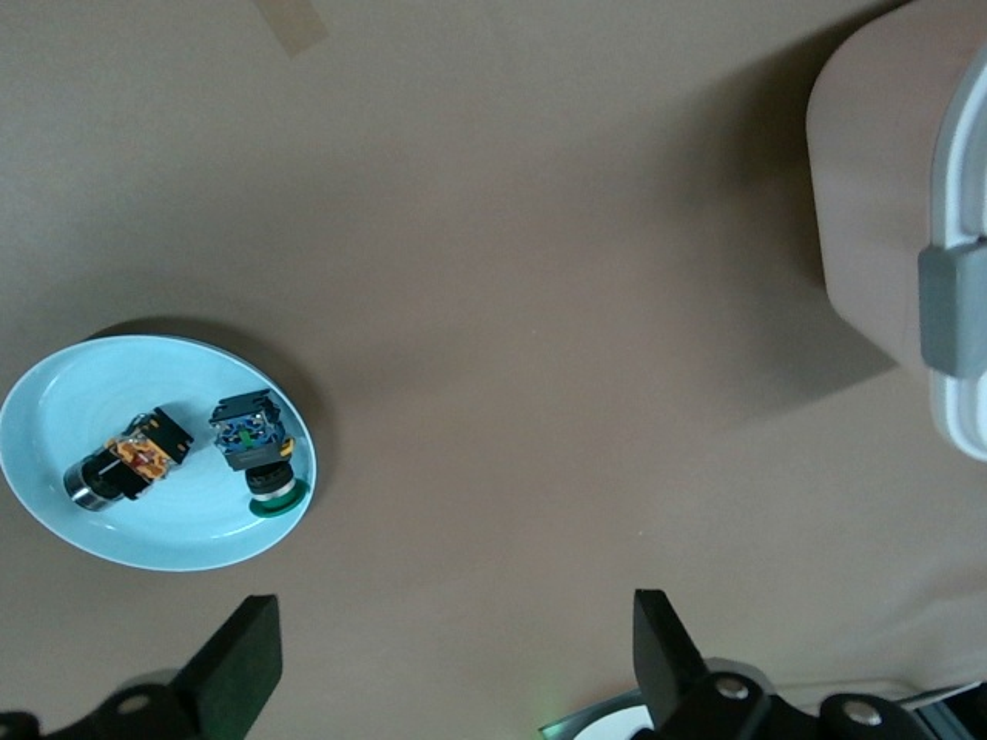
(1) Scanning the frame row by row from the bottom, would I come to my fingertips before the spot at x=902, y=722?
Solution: no
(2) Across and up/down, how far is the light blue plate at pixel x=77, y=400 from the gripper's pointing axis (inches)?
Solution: left by 9.9 inches; up by 1.2 inches
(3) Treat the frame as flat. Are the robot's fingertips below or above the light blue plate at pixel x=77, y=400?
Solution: below
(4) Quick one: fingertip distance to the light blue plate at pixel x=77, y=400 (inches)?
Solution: 12.8 inches
